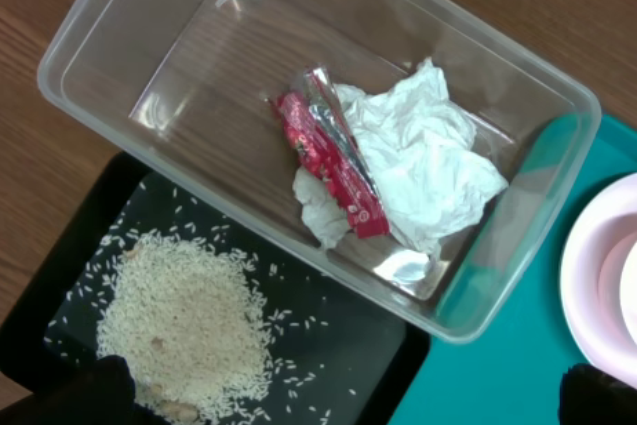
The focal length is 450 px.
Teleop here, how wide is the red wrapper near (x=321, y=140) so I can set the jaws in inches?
1.5
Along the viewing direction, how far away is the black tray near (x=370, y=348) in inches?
14.3
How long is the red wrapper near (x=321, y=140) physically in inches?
4.8
